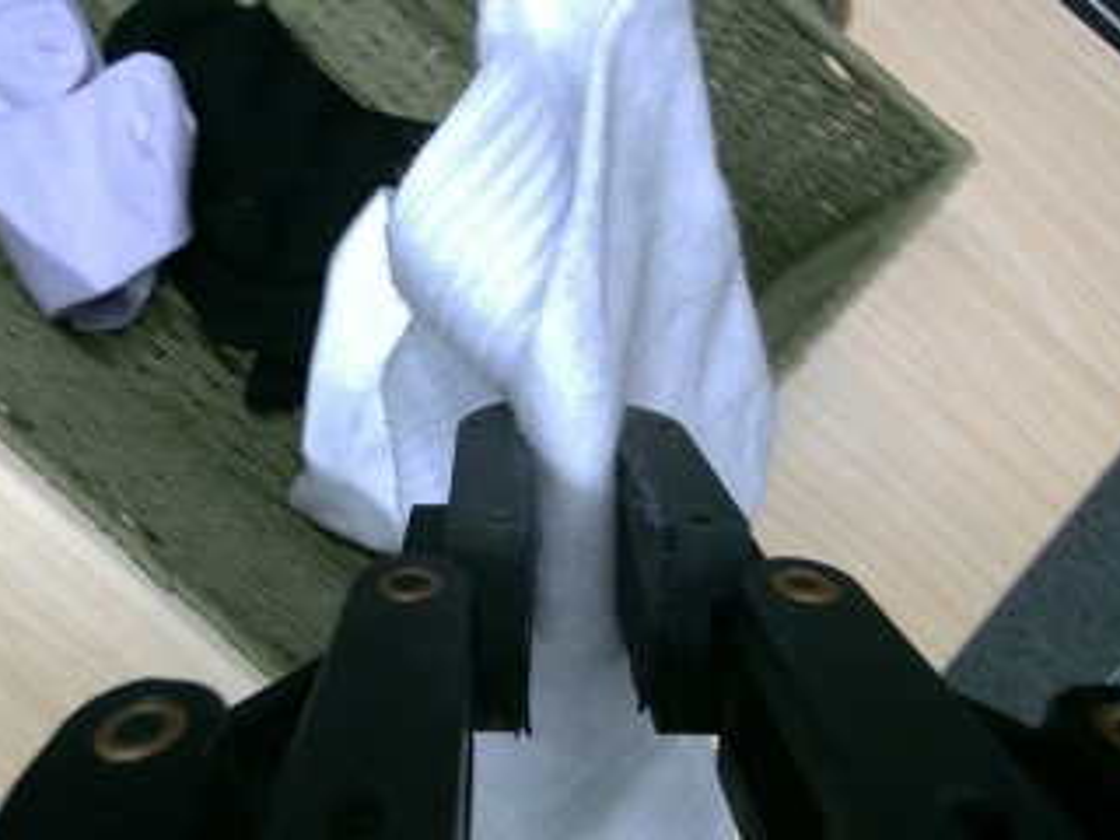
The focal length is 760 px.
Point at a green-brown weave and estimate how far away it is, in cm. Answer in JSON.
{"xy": [117, 411], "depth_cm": 29.6}
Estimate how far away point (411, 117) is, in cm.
34.0
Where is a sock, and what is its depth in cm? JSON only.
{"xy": [75, 166], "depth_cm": 30.4}
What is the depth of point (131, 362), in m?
0.34
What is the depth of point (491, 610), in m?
0.08
